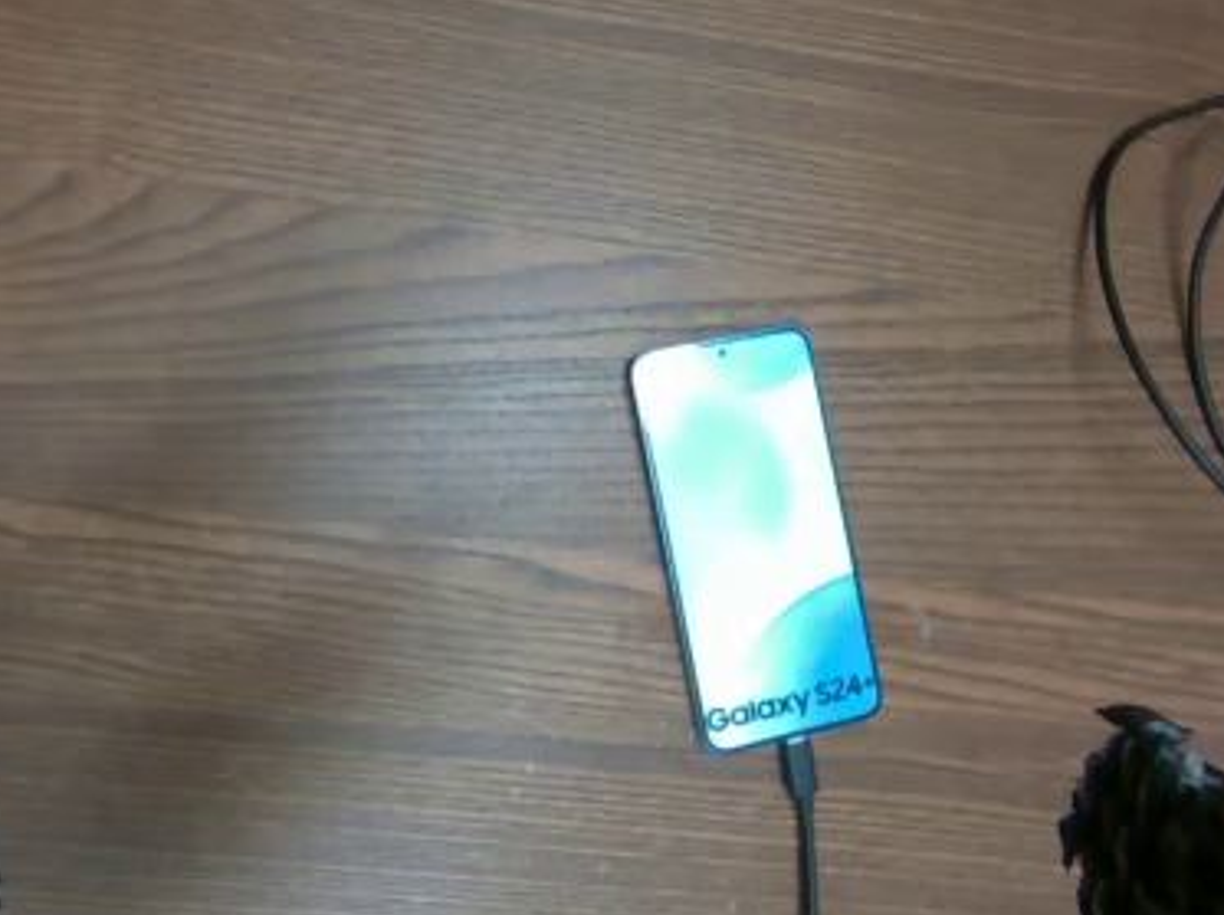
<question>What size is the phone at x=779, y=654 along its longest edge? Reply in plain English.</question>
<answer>Around 157 millimetres long.</answer>
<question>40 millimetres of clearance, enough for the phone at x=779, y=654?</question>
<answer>No.</answer>
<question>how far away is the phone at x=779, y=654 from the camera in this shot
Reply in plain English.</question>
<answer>Somewhere near 415 millimetres.</answer>
